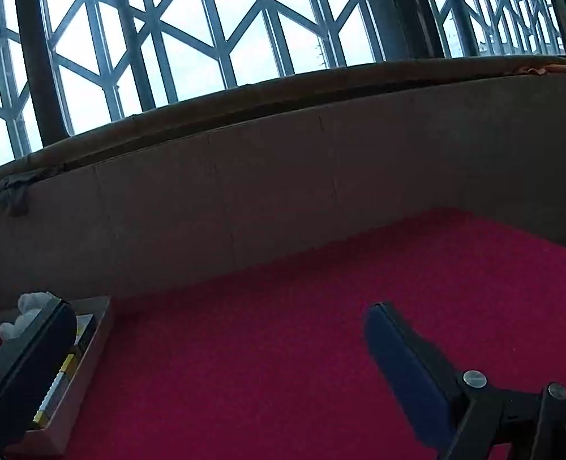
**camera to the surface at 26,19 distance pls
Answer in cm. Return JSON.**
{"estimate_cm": 49.8}

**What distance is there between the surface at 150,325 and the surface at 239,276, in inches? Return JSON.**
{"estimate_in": 6.9}

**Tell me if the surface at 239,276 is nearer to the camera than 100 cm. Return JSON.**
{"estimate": true}

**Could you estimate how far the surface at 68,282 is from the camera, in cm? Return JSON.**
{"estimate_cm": 54.5}

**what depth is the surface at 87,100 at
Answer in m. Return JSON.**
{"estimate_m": 0.668}

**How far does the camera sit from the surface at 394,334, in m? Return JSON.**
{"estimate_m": 0.095}

